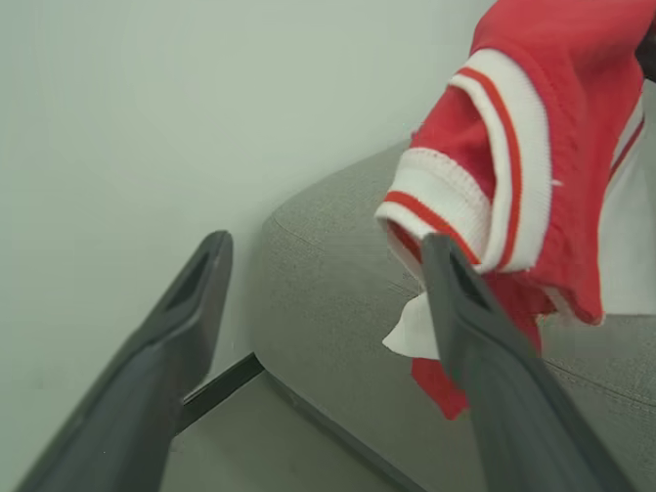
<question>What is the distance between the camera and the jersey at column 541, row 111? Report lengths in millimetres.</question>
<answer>The camera is 159 millimetres from the jersey at column 541, row 111.</answer>
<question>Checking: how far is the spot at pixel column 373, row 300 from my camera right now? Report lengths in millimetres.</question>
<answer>486 millimetres from the camera.</answer>
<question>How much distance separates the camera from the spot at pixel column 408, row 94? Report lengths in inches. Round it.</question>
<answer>Depth: 33 inches.</answer>
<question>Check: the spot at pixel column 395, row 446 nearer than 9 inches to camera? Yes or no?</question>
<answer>no</answer>
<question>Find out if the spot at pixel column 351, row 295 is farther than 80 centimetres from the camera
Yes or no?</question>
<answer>no</answer>
